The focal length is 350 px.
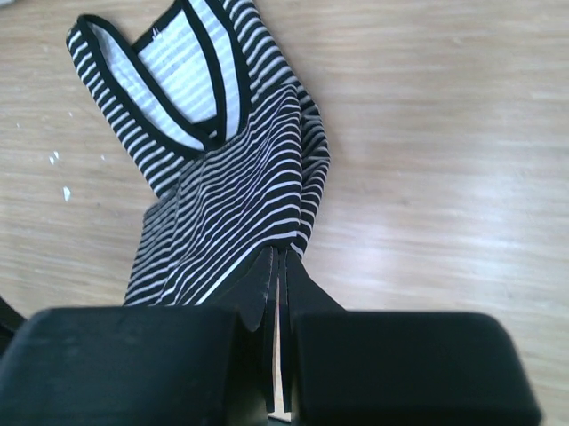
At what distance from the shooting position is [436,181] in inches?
10.98

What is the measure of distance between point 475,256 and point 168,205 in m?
0.28

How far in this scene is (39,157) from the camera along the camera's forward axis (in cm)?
39.9

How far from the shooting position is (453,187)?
0.28 meters

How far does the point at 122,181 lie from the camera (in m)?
0.37

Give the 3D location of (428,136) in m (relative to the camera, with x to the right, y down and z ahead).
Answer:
(0.113, -0.060, 0.274)

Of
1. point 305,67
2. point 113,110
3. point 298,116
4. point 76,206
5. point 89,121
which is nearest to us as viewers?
point 298,116

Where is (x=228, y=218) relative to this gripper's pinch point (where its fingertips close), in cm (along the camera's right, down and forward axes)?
(-4.3, -1.3, 12.7)

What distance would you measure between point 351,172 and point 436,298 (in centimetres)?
13.0

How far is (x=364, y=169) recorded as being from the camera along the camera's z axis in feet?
0.96

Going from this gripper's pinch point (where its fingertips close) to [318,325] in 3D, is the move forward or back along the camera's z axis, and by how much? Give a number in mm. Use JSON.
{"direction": "back", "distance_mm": 109}

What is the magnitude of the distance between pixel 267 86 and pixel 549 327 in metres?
0.30

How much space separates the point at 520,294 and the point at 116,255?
15.68 inches

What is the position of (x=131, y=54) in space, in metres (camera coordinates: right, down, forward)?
(-0.148, -0.151, 0.330)

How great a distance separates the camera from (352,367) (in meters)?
0.03

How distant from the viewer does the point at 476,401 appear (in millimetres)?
29

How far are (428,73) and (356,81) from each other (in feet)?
0.18

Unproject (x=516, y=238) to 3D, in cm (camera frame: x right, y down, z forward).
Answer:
(18.0, 2.0, 27.0)

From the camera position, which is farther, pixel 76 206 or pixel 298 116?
pixel 76 206

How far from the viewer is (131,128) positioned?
343mm

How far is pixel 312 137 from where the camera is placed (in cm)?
28.8

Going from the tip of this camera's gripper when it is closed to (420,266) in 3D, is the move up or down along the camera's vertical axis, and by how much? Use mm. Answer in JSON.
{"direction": "down", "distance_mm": 28}

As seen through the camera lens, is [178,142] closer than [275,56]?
No

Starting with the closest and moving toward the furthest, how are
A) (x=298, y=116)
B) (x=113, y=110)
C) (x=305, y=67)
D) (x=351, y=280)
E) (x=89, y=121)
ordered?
(x=298, y=116)
(x=305, y=67)
(x=351, y=280)
(x=113, y=110)
(x=89, y=121)

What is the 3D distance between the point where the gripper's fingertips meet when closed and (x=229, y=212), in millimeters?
137

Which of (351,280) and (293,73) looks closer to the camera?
(293,73)

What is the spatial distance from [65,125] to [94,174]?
6.3 cm
